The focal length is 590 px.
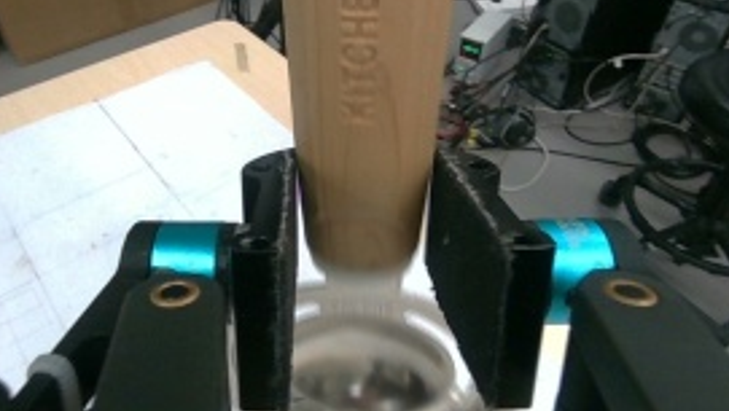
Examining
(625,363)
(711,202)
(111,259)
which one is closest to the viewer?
(625,363)

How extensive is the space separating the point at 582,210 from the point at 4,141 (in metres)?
1.243

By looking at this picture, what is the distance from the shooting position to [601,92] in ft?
5.416

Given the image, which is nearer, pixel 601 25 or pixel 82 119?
pixel 82 119

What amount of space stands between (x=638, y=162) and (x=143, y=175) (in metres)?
1.375

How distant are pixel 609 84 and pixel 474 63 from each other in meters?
0.361

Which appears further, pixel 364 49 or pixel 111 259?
pixel 111 259

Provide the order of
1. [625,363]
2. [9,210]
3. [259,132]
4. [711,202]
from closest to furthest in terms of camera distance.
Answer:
[625,363] < [9,210] < [259,132] < [711,202]

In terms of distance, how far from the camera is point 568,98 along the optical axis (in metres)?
1.643

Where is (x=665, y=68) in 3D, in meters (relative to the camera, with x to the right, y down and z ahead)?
(0.762, -0.352, 1.556)

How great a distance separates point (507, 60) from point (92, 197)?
152.2 cm

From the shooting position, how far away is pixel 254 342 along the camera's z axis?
0.074 m

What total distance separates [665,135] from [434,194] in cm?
166.7

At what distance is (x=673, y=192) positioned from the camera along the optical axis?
1.334 metres

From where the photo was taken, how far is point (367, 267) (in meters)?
0.102

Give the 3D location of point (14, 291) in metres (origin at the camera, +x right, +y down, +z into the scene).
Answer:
(-0.264, 0.065, 0.418)

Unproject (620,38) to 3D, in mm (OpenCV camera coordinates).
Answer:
(658, -435, 1570)

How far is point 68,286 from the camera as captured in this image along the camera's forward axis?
42.5cm

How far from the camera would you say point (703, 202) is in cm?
122.5

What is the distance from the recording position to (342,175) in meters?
0.095

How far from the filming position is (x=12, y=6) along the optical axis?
157.3 cm

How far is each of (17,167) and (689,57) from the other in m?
1.541
